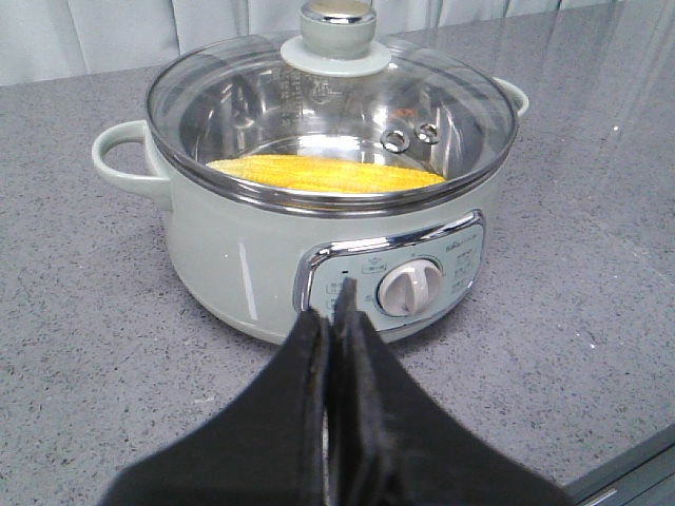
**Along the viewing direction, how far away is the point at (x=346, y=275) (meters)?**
0.28 m, roughly.

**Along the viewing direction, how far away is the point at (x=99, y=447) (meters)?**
0.30 m, roughly.

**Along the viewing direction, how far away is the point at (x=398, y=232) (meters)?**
0.27 m, roughly.

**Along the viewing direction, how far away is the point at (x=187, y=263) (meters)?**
0.33 m, roughly.

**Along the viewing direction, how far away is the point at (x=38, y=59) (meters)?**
0.63 m, roughly.

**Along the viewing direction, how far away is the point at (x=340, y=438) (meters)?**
0.10 m, roughly.

